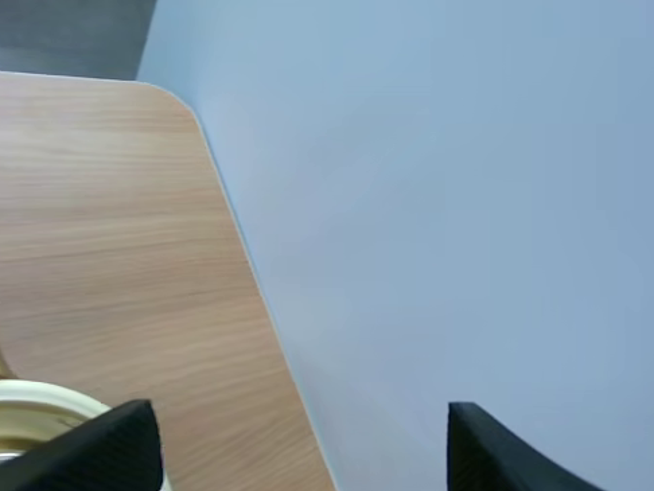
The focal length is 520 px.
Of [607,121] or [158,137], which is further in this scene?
[158,137]

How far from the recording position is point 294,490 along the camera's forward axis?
0.366 meters

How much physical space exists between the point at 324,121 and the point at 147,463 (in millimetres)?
259

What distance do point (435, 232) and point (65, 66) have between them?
4.269 feet

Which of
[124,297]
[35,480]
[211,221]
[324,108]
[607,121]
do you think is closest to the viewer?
[35,480]

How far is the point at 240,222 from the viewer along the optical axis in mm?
462

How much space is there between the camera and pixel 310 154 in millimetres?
353

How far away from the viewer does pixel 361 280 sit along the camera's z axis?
0.323m

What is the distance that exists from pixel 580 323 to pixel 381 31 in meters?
0.179

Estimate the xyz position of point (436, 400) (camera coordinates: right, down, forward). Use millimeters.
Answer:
(61, 86, 280)

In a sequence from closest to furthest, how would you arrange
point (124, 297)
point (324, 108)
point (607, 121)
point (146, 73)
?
point (607, 121), point (324, 108), point (124, 297), point (146, 73)

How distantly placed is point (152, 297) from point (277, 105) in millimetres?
169

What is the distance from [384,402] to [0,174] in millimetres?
319

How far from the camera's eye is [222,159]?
0.474 metres

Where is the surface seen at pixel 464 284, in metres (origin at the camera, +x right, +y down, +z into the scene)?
(0.068, 0.019, 0.254)

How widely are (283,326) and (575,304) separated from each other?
0.255 meters

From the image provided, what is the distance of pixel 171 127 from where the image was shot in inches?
19.24

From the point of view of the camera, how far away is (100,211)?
414mm

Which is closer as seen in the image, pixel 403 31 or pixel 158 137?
pixel 403 31

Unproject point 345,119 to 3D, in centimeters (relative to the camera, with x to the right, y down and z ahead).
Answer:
(1.1, -7.5, 31.7)

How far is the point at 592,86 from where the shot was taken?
0.190 metres

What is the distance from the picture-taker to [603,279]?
19.5 cm

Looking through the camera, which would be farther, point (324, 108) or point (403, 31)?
point (324, 108)
